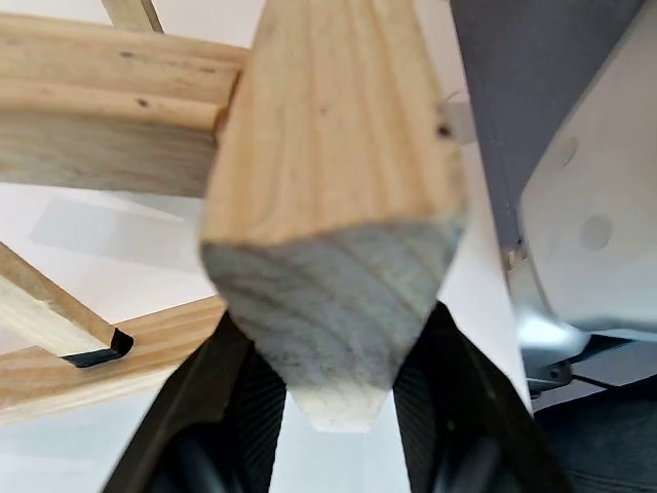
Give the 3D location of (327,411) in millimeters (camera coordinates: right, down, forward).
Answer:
(-2, 44, 95)

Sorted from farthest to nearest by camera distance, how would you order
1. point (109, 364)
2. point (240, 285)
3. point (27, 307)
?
point (109, 364) → point (27, 307) → point (240, 285)

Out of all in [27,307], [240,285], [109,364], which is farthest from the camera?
[109,364]

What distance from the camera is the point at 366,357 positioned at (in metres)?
0.063

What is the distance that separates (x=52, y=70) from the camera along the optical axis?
0.179 feet

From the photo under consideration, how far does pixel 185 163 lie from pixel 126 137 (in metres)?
0.010

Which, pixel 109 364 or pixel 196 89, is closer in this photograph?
pixel 196 89

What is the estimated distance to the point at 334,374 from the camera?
6.8 cm

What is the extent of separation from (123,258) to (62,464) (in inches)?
5.40

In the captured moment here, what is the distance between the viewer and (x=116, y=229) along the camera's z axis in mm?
253

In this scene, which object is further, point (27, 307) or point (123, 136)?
point (27, 307)

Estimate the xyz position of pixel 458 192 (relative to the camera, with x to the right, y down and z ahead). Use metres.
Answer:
(0.016, -0.010, 0.041)

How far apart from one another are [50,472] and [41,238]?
16.9cm

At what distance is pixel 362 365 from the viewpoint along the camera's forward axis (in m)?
0.065

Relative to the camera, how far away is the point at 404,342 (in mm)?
60

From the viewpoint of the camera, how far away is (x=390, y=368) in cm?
6.6

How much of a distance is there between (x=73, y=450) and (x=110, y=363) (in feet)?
0.247

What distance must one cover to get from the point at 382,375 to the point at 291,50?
6.5cm

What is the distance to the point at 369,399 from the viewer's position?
81 mm

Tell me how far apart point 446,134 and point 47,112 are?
0.067 meters

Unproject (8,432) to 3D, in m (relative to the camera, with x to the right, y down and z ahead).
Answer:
(-0.188, 0.095, 0.174)

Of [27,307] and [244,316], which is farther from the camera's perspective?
[27,307]

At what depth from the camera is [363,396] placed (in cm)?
8.0
